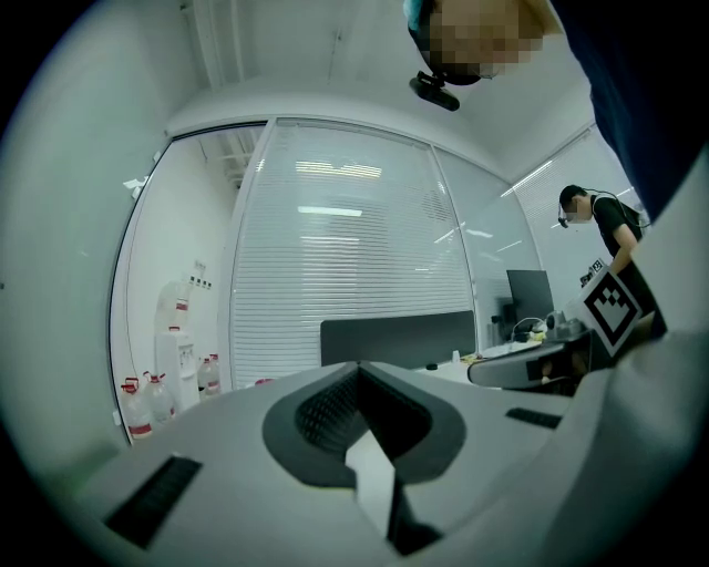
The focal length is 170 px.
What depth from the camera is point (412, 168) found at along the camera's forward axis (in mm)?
1003

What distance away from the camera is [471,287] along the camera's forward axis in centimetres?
88.1

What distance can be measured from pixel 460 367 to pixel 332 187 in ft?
3.569

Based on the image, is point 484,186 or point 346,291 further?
point 484,186

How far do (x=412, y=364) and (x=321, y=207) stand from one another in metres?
0.854

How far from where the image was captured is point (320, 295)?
0.694 metres

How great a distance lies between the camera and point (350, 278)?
2.422 ft

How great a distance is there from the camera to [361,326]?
654mm

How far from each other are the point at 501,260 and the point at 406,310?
37.57 inches

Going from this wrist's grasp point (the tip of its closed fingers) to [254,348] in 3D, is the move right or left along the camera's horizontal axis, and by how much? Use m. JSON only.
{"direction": "left", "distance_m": 0.414}

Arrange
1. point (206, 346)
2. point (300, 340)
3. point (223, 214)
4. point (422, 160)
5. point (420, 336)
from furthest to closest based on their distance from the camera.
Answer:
point (223, 214) > point (206, 346) > point (422, 160) > point (420, 336) > point (300, 340)

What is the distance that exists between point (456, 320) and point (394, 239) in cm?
52.9

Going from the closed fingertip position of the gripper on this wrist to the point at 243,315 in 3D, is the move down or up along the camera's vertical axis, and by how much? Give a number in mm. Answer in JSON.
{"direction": "down", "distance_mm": 84}

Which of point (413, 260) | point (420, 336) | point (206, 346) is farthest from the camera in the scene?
point (206, 346)

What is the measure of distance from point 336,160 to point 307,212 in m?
0.425

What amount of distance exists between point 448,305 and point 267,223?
0.999 m

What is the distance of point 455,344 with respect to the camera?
2.436 ft

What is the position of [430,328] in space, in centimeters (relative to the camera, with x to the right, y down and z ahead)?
(34.9, 21.8, 72.5)

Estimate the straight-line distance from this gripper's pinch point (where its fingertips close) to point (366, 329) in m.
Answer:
0.564

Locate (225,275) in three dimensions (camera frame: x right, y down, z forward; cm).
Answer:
(-54.5, -2.7, 59.8)

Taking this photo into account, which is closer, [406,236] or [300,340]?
[300,340]

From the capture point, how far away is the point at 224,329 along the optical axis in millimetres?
553

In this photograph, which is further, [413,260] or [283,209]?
[413,260]

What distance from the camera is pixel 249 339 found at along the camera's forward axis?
589 mm

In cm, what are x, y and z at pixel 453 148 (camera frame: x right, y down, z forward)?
(92.6, -125.6, 119.1)

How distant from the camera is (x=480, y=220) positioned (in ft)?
3.444

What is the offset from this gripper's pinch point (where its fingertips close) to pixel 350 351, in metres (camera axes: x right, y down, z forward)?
(-0.027, 0.221, 0.514)
